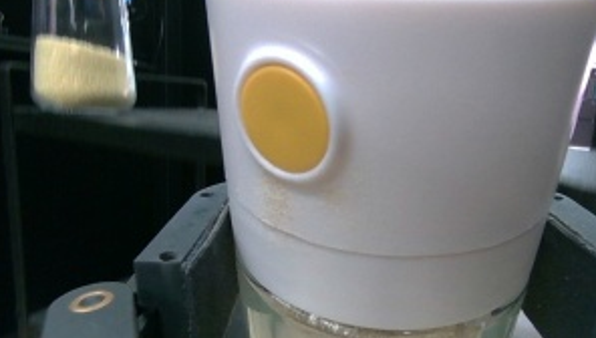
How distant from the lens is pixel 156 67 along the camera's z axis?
1414mm

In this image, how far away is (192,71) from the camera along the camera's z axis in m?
1.486

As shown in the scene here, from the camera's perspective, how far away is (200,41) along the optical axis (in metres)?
1.491

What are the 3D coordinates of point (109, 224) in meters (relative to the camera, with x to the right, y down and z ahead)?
(-0.501, 0.150, 1.209)

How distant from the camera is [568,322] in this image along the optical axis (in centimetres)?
7.5

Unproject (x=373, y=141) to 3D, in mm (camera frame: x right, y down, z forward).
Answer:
(9, -3, 53)

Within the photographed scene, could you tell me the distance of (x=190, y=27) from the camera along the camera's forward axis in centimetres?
146.3

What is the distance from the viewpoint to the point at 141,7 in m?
1.371

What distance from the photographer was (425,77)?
0.049 meters

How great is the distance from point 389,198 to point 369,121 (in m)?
0.011

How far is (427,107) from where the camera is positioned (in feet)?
0.164

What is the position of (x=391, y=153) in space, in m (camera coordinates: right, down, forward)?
(0.012, -0.002, 0.053)

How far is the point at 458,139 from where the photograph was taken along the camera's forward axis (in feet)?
0.171
